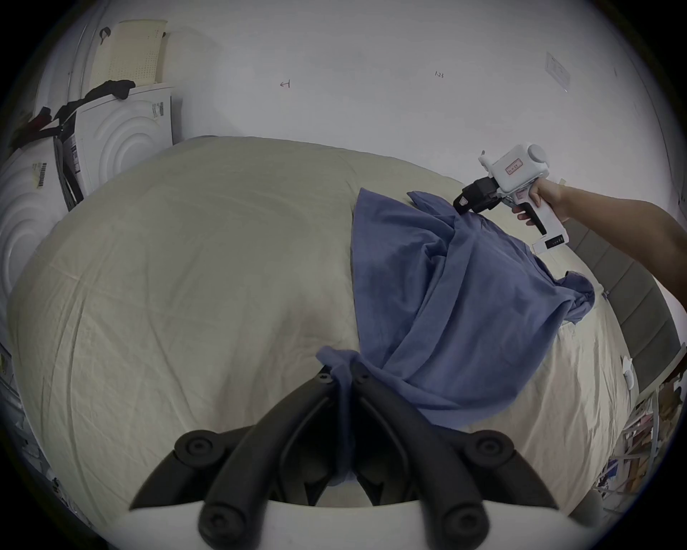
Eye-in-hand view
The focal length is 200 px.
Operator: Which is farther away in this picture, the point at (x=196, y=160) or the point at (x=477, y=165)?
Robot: The point at (x=477, y=165)
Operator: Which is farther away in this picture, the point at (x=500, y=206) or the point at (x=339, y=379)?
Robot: The point at (x=500, y=206)
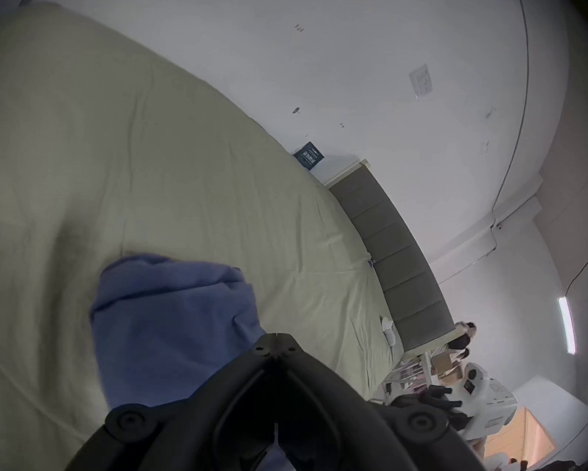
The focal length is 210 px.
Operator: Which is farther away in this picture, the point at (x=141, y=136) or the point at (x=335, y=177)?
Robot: The point at (x=335, y=177)
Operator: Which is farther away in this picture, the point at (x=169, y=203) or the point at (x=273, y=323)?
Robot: The point at (x=273, y=323)
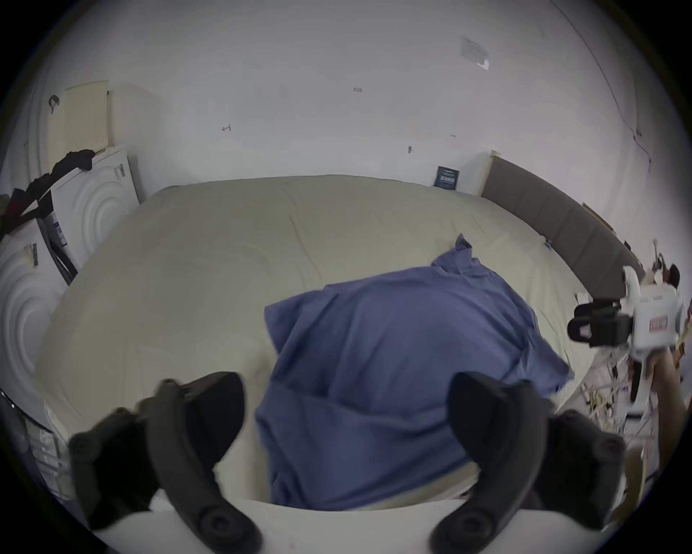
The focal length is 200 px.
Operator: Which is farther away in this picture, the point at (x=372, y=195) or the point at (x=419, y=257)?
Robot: The point at (x=372, y=195)
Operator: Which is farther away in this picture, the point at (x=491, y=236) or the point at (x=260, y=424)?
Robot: The point at (x=491, y=236)
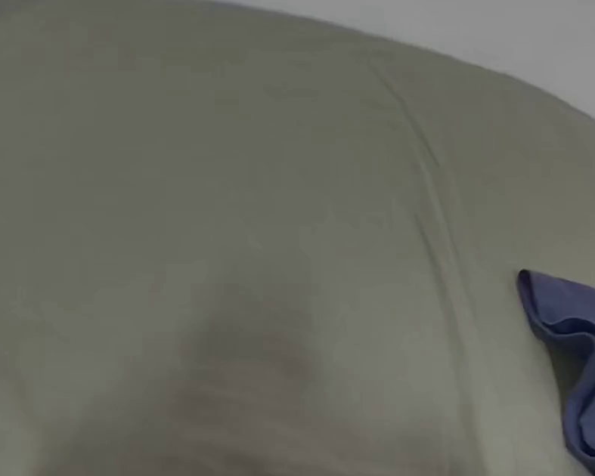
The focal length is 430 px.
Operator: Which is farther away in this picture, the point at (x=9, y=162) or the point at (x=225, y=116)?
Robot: The point at (x=225, y=116)
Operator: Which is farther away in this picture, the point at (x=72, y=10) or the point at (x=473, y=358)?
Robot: The point at (x=72, y=10)
